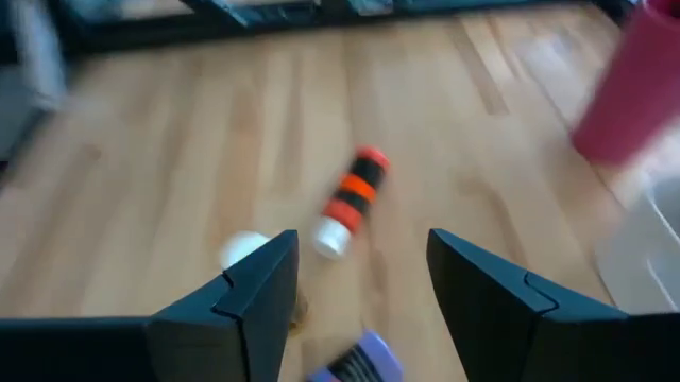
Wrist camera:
Distance of the purple-blue bottle from the lens?
Answer: 20.4 centimeters
what depth is the white cap at <334, 235> at
Answer: 26.6 centimeters
How much do the fingers need to go left or right to get in line with the white cap at <334, 235>?
Answer: left: 1.4 centimeters
